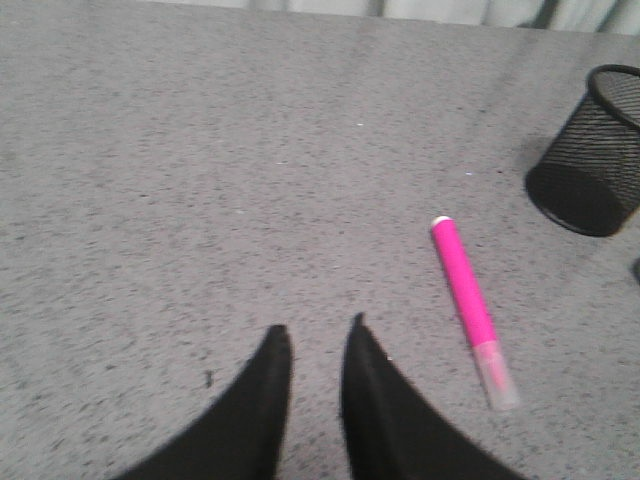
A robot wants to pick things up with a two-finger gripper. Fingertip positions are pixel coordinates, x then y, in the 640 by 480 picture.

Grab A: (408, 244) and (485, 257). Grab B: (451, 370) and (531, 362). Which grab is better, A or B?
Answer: A

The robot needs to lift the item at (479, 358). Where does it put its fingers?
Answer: [[438, 303], [492, 302]]

